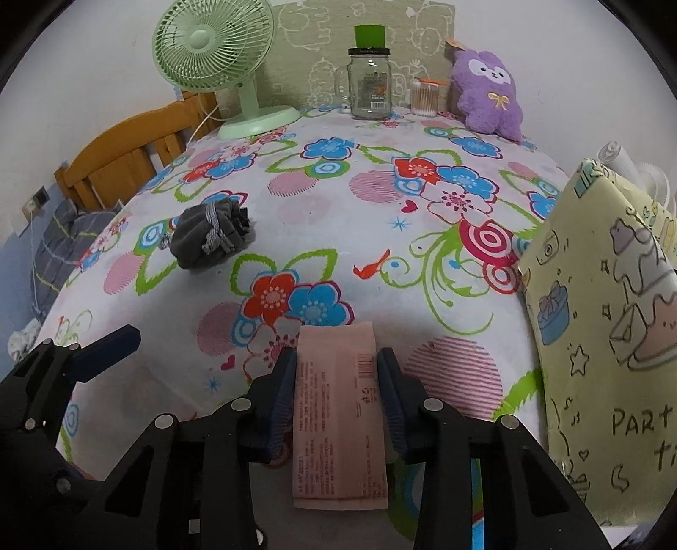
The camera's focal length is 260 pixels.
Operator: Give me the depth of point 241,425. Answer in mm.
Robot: 70
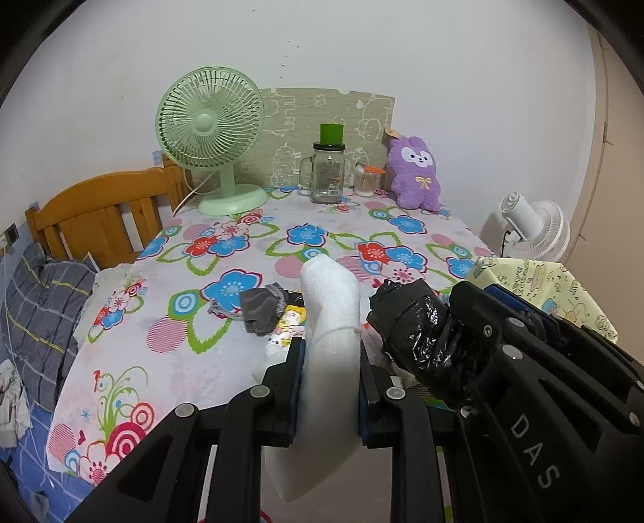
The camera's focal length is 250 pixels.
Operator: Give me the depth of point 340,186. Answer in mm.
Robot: 539
